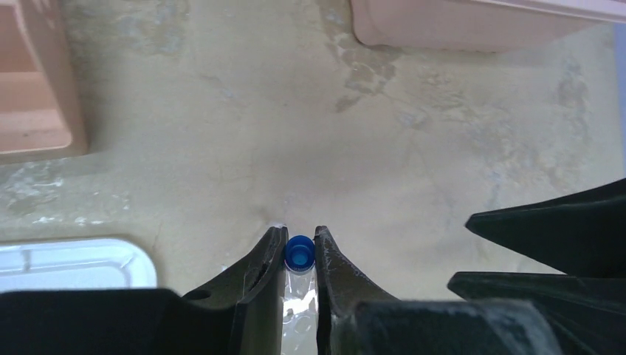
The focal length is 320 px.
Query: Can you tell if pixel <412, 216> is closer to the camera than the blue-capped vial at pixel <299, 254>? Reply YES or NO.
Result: NO.
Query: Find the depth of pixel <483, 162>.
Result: Approx. 40.6 centimetres.
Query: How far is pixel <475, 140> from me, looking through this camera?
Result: Approx. 40.1 centimetres.
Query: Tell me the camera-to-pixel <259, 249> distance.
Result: Approx. 10.9 centimetres.
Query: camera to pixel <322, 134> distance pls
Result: Approx. 31.1 centimetres.
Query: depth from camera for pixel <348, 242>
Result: Approx. 31.8 centimetres.
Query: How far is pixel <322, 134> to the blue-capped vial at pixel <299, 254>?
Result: Approx. 20.0 centimetres.
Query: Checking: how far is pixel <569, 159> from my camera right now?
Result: Approx. 48.8 centimetres.
